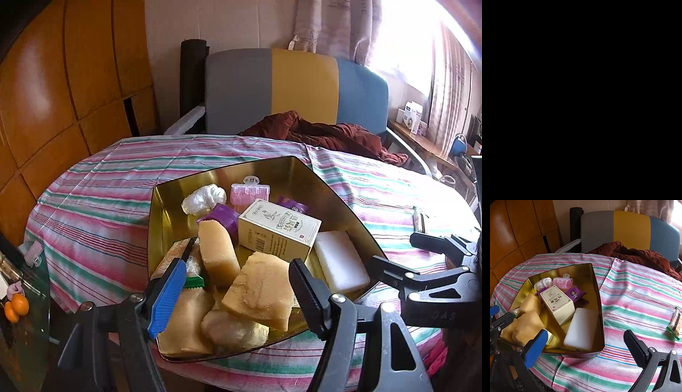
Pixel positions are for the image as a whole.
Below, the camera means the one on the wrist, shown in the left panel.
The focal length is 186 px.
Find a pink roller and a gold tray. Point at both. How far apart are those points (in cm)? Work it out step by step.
Pink roller: pixel (250, 193), depth ≈ 29.9 cm
Gold tray: pixel (301, 170), depth ≈ 32.9 cm
Difference in the image plane ≈ 11.0 cm
Depth difference = 32.9 - 29.9 = 3.0 cm
Straight-line distance = sqrt(difference in the image plane^2 + depth difference^2) = sqrt(11.0^2 + 3.0^2) = 11.4 cm
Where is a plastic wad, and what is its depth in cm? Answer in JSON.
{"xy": [203, 197], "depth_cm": 29.7}
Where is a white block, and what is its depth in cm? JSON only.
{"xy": [342, 261], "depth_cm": 20.6}
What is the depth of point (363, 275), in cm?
18.4
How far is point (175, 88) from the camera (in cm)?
110.7
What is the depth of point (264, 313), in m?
0.130
